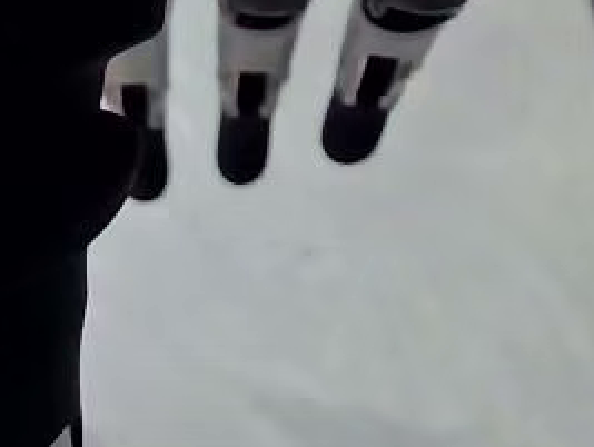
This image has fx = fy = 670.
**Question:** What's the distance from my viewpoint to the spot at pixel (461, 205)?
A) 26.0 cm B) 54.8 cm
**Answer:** B) 54.8 cm

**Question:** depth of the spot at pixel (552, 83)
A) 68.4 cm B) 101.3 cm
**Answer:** A) 68.4 cm

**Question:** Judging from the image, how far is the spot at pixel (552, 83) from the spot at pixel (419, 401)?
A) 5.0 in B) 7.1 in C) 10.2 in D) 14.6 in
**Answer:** D) 14.6 in

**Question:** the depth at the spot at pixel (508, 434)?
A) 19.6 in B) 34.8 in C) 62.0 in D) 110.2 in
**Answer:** A) 19.6 in

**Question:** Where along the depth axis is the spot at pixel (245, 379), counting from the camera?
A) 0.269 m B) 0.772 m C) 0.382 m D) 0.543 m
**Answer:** C) 0.382 m

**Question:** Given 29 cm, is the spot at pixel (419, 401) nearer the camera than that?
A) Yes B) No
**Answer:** B) No

